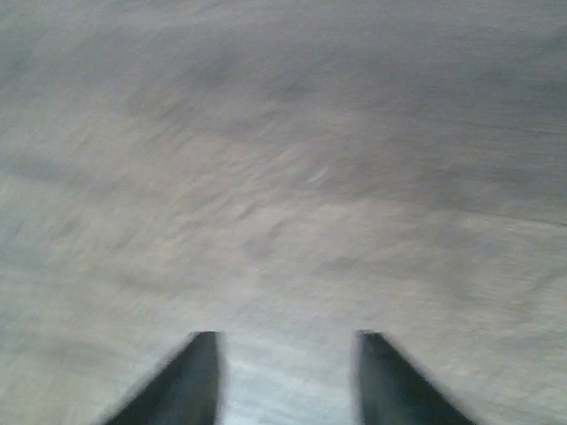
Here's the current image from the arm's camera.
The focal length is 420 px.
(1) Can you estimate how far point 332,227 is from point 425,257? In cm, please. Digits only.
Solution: 4.4
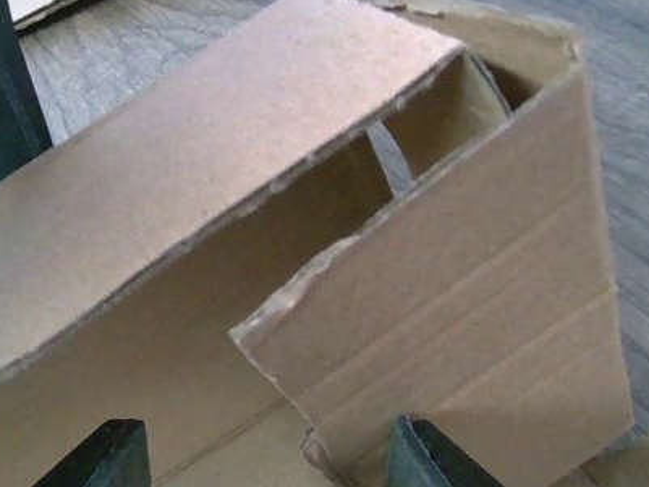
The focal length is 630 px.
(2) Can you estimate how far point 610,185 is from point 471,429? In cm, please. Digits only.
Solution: 10.4
